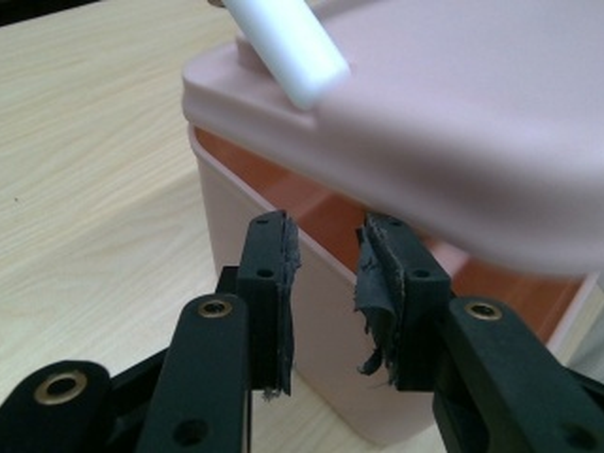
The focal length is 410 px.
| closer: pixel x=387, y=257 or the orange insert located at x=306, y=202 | pixel x=387, y=257 |
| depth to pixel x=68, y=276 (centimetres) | 26.1 |
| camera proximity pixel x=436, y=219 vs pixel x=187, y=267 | pixel x=436, y=219 |
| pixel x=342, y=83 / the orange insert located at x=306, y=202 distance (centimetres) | 17.5 |
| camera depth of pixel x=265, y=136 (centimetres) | 14.9 |
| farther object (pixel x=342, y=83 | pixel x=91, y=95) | pixel x=91, y=95 |
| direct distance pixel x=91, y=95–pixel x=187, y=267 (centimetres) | 22.1 |
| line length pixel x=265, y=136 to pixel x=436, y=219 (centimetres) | 7.3 |
